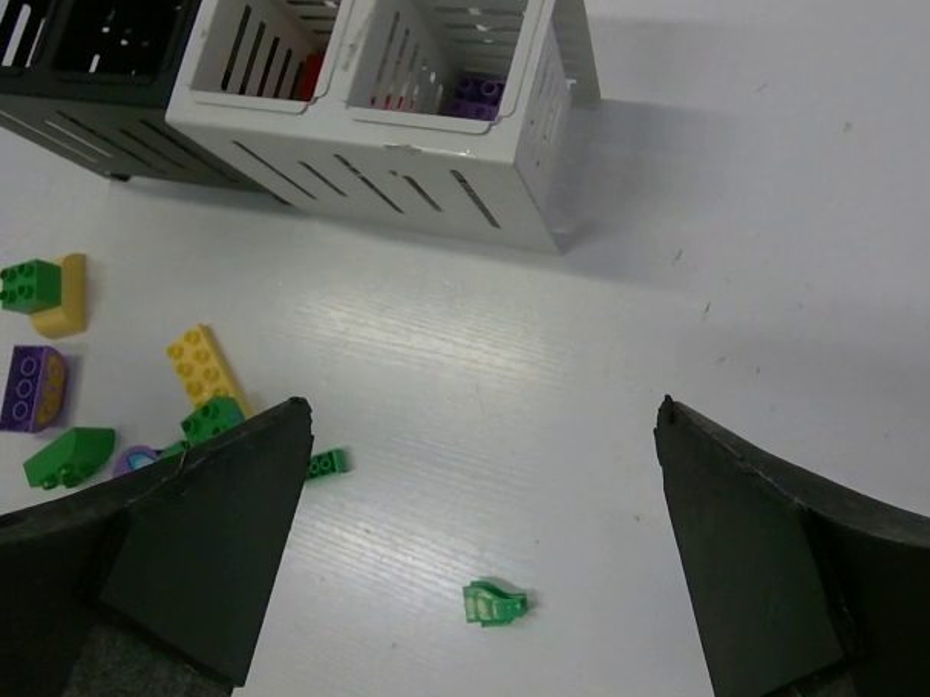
[request] To get closer to the purple lego @ (x=39, y=371), which way should the gripper slide sideways in the camera's view, left or right?
(A) right
(B) left
[reply] (B) left
[request] Should an alarm that triggers when the small green brick @ (x=219, y=414) is left of the gripper in the camera view stay silent?
(A) no
(B) yes
[reply] (A) no
[request] The arm must reach the small green lego @ (x=487, y=605), starting from the small green brick @ (x=219, y=414); which direction across the image is that, left or right?
(A) right
(B) left
[reply] (A) right
[request] Reading the picture as a north-up map, is the small green lego @ (x=487, y=605) further north than the small green brick @ (x=219, y=414)?
(A) yes
(B) no
[reply] (B) no
[request] If the purple lego @ (x=39, y=371) were knocked directly away from the small green lego @ (x=487, y=605), would it slide toward the left or right edge of the picture?
(A) right
(B) left
[reply] (B) left
